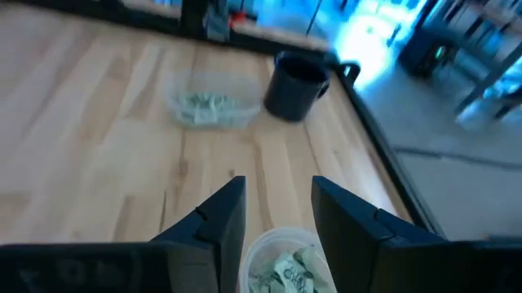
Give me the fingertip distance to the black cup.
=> About 353 mm.
